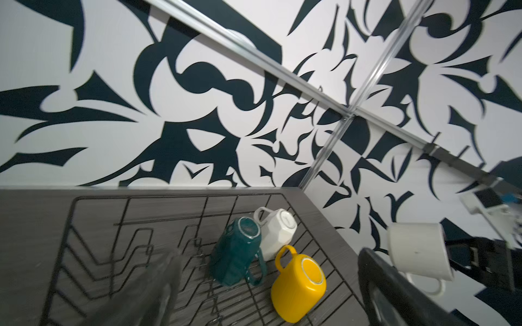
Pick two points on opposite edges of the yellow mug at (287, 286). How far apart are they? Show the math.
True size ≈ 11.8 cm
Endpoints: (272, 303), (313, 260)
Apparent size = √((313 - 272)² + (303 - 260)²) = 59 px
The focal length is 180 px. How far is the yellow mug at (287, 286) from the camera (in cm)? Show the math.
Distance from the camera = focal length × true size / apparent size = 180 × 11.8 / 59 = 36.0 cm
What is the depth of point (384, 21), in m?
0.672
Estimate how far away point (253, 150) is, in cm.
67.9
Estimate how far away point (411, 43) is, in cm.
72.3
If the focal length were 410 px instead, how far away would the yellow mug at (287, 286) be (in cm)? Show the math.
Distance from the camera = focal length × true size / apparent size = 410 × 11.8 / 59 = 82.0 cm
